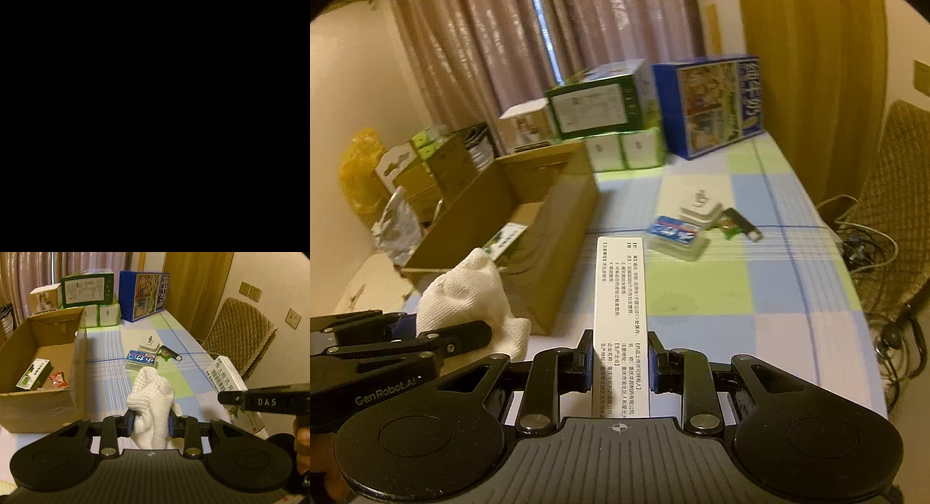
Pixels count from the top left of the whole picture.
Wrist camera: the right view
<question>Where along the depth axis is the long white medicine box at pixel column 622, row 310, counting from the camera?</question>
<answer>13.0 centimetres</answer>
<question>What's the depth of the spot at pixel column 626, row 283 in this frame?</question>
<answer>13.7 centimetres</answer>
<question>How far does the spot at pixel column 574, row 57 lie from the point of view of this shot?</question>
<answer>126.1 centimetres</answer>
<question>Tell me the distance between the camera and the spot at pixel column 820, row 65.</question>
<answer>51.6 centimetres</answer>
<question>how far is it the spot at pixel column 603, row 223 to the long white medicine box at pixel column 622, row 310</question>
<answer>41.9 centimetres</answer>
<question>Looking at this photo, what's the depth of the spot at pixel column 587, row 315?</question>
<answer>39.4 centimetres</answer>
